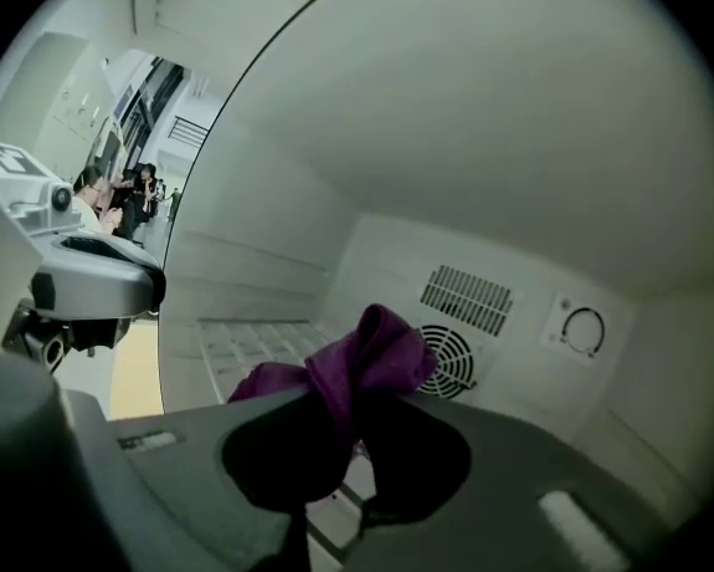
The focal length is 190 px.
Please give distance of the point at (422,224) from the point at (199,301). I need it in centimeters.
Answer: 25 cm
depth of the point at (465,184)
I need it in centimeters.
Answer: 11 cm
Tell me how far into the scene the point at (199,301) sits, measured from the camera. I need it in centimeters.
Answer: 15 cm
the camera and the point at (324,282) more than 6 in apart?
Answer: yes
